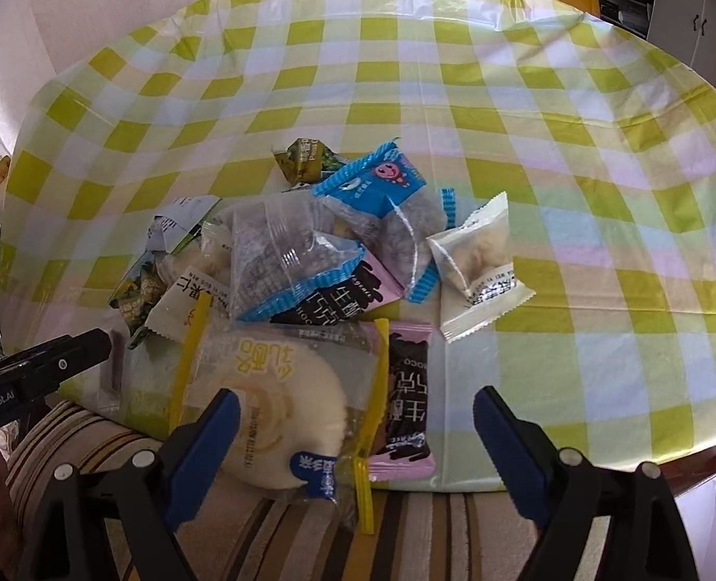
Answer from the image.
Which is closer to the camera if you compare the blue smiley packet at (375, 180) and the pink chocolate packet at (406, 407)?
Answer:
pink chocolate packet
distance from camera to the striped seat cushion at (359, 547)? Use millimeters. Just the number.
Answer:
101
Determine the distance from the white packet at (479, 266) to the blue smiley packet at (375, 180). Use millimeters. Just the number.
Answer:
73
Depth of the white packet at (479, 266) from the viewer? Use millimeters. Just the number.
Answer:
166
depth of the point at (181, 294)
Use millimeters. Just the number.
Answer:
162
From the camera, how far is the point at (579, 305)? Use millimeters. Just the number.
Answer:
176
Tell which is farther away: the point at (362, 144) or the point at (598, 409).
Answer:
point at (362, 144)
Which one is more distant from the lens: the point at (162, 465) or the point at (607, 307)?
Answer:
point at (607, 307)
